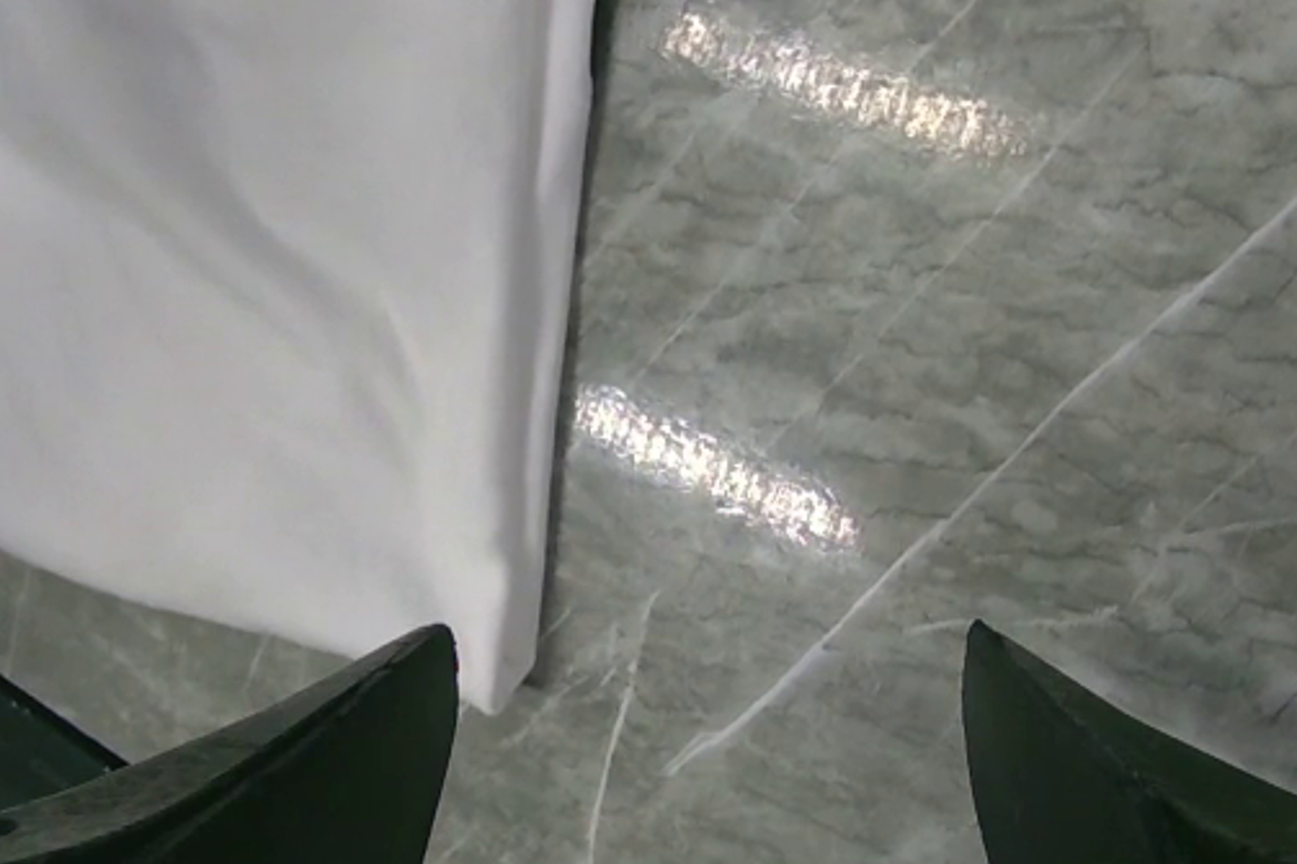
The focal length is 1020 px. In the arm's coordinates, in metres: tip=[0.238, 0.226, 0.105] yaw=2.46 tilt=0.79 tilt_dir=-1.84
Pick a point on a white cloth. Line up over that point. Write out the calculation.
White cloth: at (259, 156)
Spot straight below the gripper: (875, 543)
Gap right in the picture: about -0.151 m
Gap up in the picture: about 0.093 m
Picture right, in the arm's axes = (cos(yaw), sin(yaw)) = (cos(2.46), sin(2.46)) = (-0.777, 0.630)
Picture up, in the arm's axes = (-sin(yaw), cos(yaw)) = (-0.630, -0.777)
Move = gap right * picture right + gap up * picture up = -0.151 * (-0.777, 0.630) + 0.093 * (-0.630, -0.777) = (0.059, -0.167) m
New position = tip + move = (0.238, 0.226) + (0.059, -0.167) = (0.297, 0.059) m
Length of the move = sqrt(0.059^2 + (-0.167)^2) = 0.177 m
Lined up before moving (within 0.02 m)? 0.177 >= 0.02, so no
